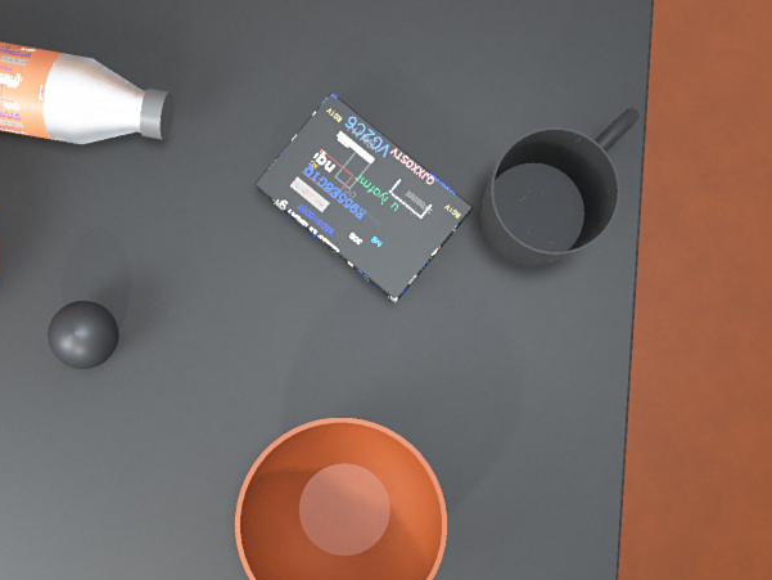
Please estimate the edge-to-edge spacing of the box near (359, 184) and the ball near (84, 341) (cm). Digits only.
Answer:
12.1
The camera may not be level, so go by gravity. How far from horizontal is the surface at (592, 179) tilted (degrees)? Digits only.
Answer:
88
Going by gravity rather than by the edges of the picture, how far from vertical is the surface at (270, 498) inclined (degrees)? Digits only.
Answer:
34
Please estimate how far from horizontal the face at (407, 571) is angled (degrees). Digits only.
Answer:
65
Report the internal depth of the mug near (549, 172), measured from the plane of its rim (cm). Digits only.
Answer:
7.7
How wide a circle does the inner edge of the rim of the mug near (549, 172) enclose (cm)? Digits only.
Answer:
6.9
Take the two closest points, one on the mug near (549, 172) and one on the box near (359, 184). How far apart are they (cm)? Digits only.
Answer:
0.6
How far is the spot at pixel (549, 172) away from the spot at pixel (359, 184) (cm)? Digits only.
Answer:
12.4
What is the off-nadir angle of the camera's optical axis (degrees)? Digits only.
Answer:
5
